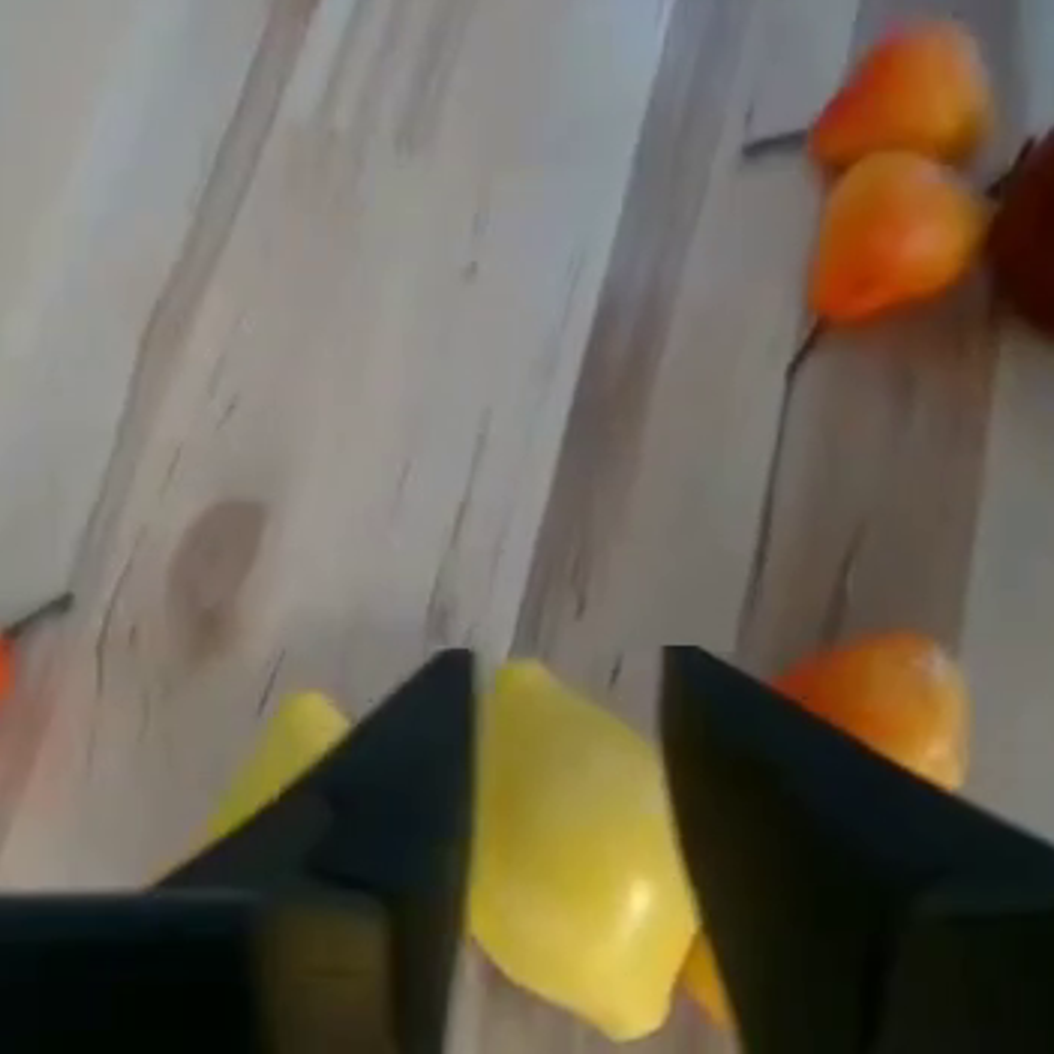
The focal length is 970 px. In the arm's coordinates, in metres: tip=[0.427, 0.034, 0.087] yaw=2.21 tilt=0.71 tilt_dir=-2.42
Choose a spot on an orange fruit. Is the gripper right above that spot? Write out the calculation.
Orange fruit: at (878, 698)
Where the gripper would land: (577, 737)
Error right in the image ≈ 0.053 m
Error up in the image ≈ 0.008 m
Image right, in the arm's axes = (cos(yaw), sin(yaw)) = (cos(2.21), sin(2.21)) = (-0.597, 0.803)
Image up, in the arm's axes = (-sin(yaw), cos(yaw)) = (-0.803, -0.597)
Move = error right × image right + error up × image up = 0.053 × (-0.597, 0.803) + 0.008 × (-0.803, -0.597) = (-0.038, 0.038) m
Goal = tip + move = (0.427, 0.034) + (-0.038, 0.038) = (0.389, 0.072) m
Distance to move = √((-0.038)² + 0.038²) = 0.054 m
Lined up (within 0.02 m)? 0.054 ≥ 0.02, so no
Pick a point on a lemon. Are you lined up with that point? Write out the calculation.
Lemon: at (560, 845)
Where the gripper would land: (577, 737)
Error right in the image ≈ -0.004 m
Error up in the image ≈ -0.017 m
Image right, in the arm's axes = (cos(yaw), sin(yaw)) = (cos(2.21), sin(2.21)) = (-0.597, 0.803)
Image up, in the arm's axes = (-sin(yaw), cos(yaw)) = (-0.803, -0.597)
Move = error right × image right + error up × image up = -0.004 × (-0.597, 0.803) + (-0.017) × (-0.803, -0.597) = (0.016, 0.007) m
Goal = tip + move = (0.427, 0.034) + (0.016, 0.007) = (0.443, 0.041) m
Distance to move = √(0.016² + 0.007²) = 0.017 m
Lined up (within 0.02 m)? 0.017 < 0.02, so yes
